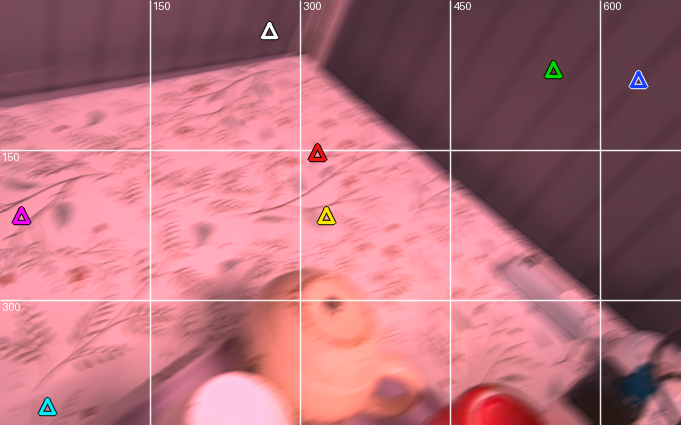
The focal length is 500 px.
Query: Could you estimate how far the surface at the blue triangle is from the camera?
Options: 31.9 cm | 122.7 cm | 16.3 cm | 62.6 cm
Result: 62.6 cm
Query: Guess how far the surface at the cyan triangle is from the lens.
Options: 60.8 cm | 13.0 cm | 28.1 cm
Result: 28.1 cm
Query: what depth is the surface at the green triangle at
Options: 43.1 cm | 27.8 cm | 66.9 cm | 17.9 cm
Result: 66.9 cm
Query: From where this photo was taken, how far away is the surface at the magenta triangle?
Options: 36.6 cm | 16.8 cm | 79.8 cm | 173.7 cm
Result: 36.6 cm
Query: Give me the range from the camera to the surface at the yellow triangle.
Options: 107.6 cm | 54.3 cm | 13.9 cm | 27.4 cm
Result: 54.3 cm
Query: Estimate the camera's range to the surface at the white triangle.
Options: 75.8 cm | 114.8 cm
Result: 75.8 cm
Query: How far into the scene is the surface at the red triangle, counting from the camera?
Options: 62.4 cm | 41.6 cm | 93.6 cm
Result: 62.4 cm
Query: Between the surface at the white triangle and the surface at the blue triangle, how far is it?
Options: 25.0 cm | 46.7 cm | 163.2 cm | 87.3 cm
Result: 46.7 cm
